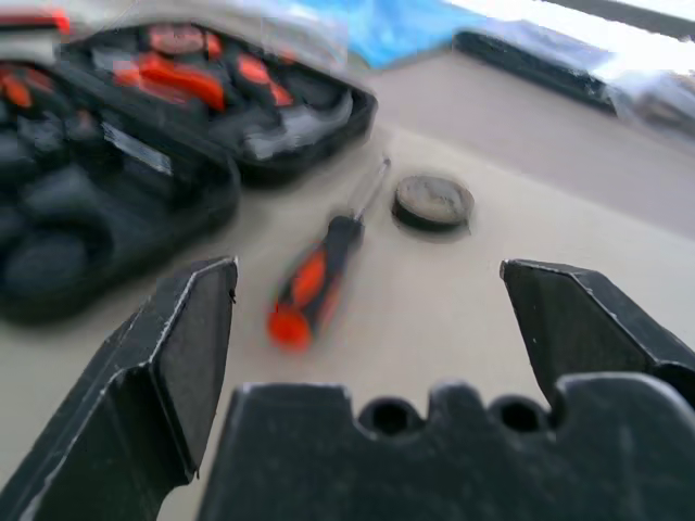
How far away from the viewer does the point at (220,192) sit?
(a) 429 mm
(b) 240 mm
b
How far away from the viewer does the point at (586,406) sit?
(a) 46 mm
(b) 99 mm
a
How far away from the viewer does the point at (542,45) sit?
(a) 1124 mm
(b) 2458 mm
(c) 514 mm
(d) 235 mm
c
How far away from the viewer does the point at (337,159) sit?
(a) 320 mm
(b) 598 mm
a
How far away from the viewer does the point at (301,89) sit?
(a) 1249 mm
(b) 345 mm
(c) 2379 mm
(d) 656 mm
b
